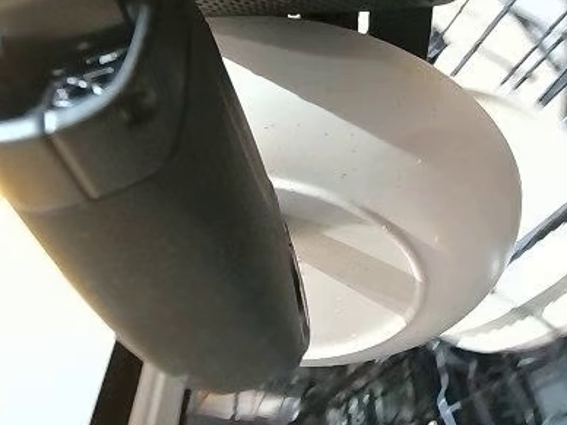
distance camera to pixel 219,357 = 8.3 centimeters
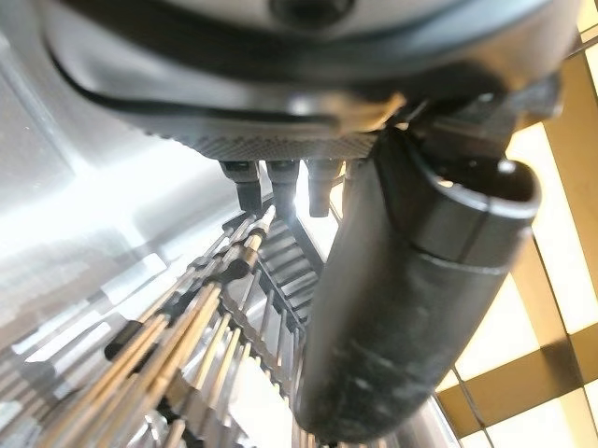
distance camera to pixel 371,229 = 5.8 centimeters
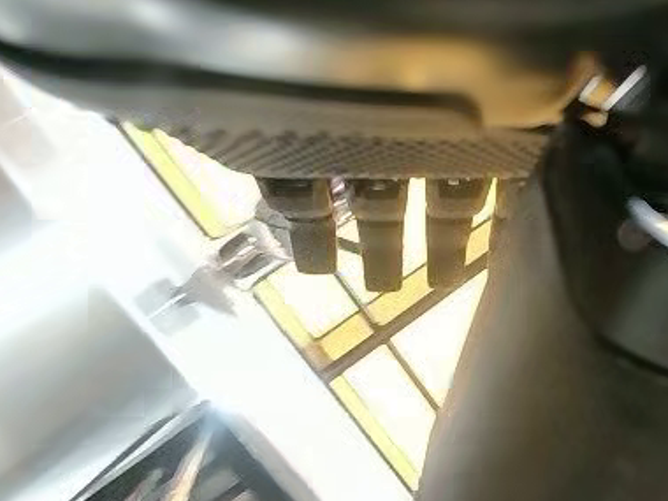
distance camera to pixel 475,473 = 5.9 centimeters
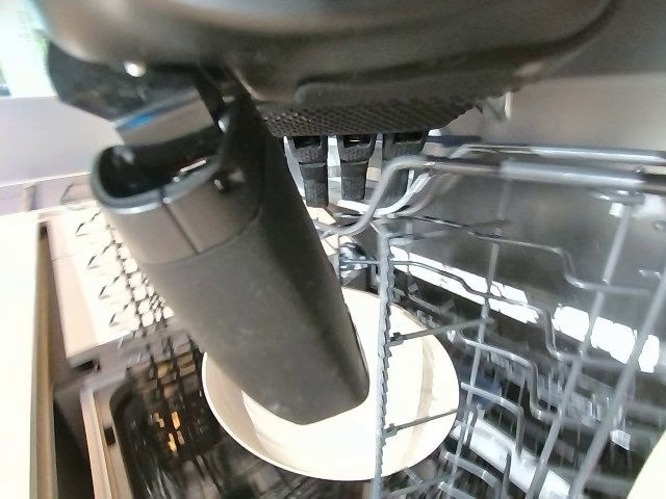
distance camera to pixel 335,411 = 9.2 centimeters
